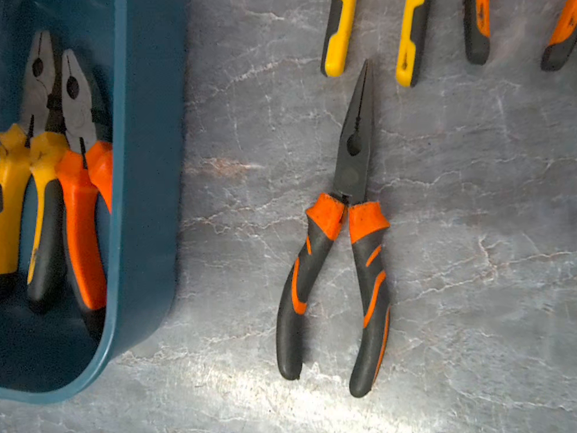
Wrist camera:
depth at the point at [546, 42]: 18.5 centimeters.
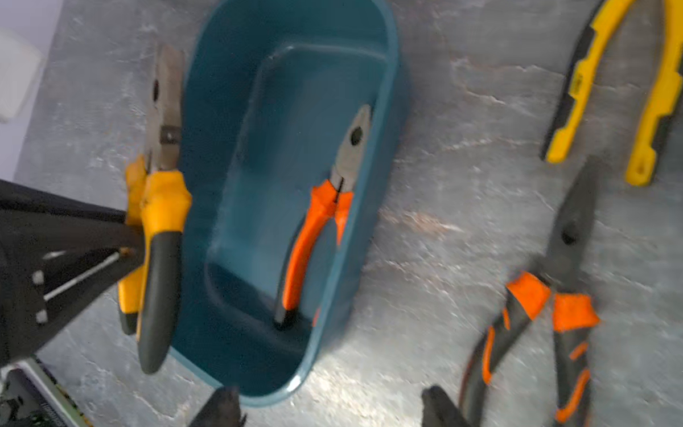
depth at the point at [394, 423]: 25.4 centimeters.
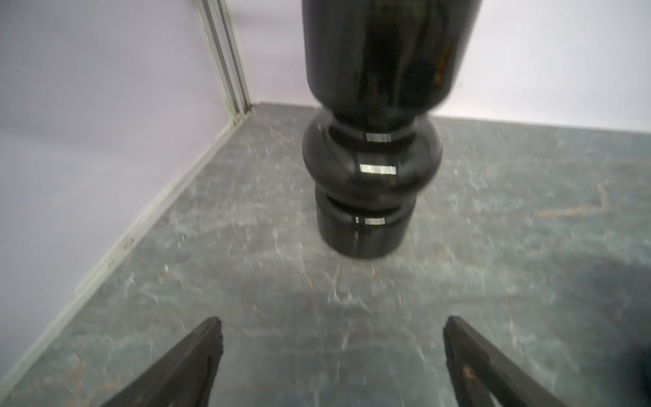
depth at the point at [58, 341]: 17.4 centimeters.
